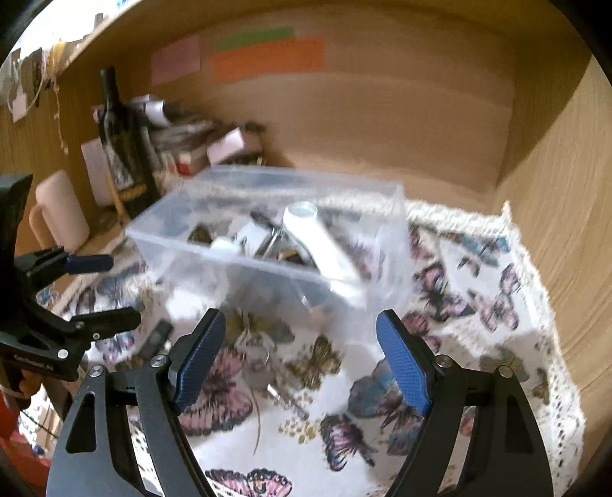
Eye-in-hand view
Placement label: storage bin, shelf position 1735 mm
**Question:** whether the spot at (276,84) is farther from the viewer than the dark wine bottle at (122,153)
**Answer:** yes

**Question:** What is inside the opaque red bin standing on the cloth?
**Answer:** The bin on the cloth is not opaque red but clear, and it holds an assortment of small items, including a white one.

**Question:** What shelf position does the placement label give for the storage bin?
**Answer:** 1735 mm

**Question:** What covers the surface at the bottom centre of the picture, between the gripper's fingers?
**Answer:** It is a white cloth printed with butterflies.

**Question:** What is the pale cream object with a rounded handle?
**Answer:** It is a mug.

